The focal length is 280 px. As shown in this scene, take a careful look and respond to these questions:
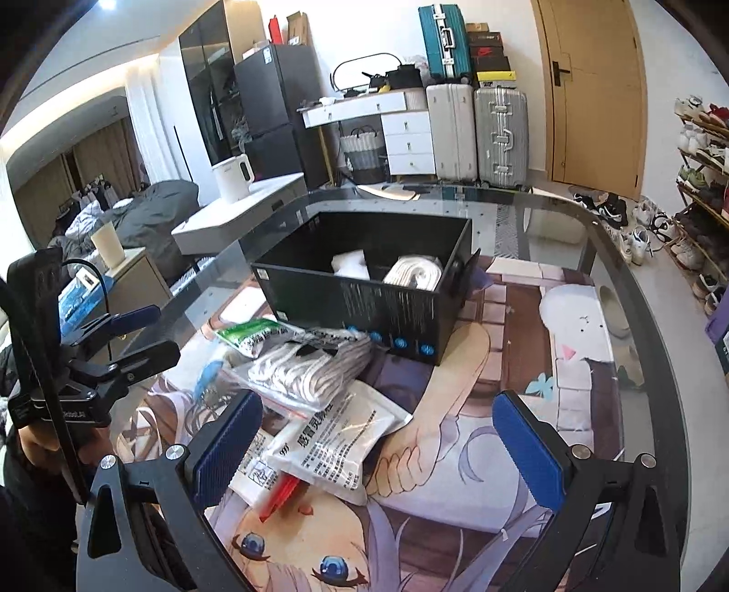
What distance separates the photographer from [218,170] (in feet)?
3.503

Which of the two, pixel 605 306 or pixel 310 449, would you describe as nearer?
pixel 310 449

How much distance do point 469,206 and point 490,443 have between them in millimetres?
444

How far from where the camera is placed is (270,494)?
137mm

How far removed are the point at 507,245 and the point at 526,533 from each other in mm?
351

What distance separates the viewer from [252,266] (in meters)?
0.241

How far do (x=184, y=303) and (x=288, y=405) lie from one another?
34.5cm

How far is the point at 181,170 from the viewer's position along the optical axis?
8.284 ft

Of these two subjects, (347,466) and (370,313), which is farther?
(370,313)

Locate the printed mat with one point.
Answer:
(463, 471)

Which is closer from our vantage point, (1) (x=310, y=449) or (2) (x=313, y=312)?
(1) (x=310, y=449)

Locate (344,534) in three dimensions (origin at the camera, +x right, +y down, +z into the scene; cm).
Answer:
(-2.1, 13.4, 13.2)

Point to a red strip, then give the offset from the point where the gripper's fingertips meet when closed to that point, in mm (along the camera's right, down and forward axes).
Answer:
[282,492], offset (-61, 75, 14)

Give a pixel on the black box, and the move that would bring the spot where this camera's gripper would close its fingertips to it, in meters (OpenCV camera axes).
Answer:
(387, 314), offset (0.006, -0.037, 0.072)

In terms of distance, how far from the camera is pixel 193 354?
10.70 inches

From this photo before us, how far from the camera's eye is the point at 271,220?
1.884 ft

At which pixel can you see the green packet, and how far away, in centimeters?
(248, 335), 22.7 centimeters

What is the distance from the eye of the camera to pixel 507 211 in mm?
455

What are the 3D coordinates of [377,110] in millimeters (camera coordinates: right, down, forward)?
(-9, -1442, 1579)

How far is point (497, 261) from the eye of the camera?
31.5 cm

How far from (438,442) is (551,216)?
0.462m
